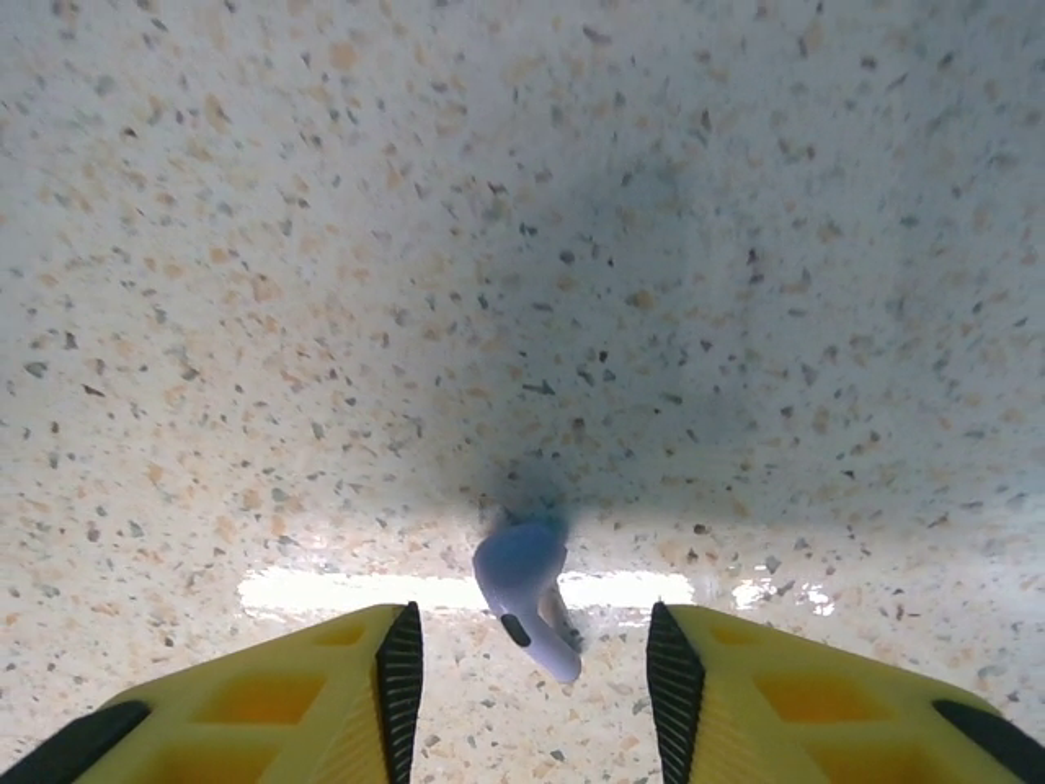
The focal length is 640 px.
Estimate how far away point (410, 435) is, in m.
0.116
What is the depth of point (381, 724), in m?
0.073
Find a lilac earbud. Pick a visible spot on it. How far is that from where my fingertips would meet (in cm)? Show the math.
Where the fingertips would meet: at (534, 636), depth ≈ 9.3 cm
Lilac earbud: at (524, 596), depth ≈ 10.7 cm
Forward = object depth − fingertip depth = 10.7 − 9.3 = 1.4 cm
Right of the fingertips ≈ -0.1 cm
Down from the fingertips ≈ -0.1 cm
Distance = √(forward² + right² + down²) = √(1.4² + (-0.1)² + (-0.1)²) = 1.4 cm
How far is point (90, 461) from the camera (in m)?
0.125
